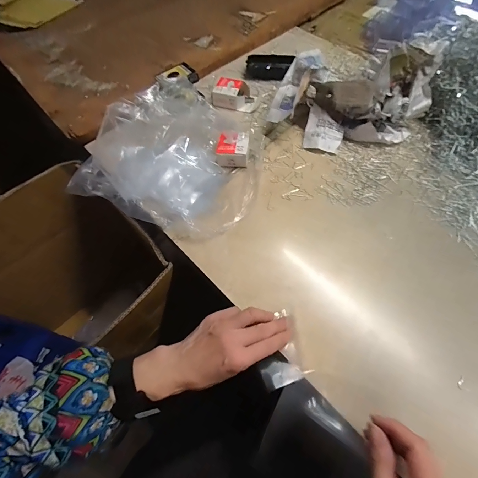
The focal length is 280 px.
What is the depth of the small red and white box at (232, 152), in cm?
48.2
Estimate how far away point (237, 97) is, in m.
0.55
